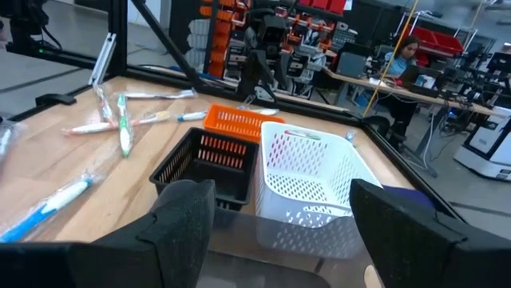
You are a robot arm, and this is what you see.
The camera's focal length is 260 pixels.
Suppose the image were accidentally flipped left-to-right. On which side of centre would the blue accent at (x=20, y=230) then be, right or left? right
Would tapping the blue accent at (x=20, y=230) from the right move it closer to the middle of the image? no
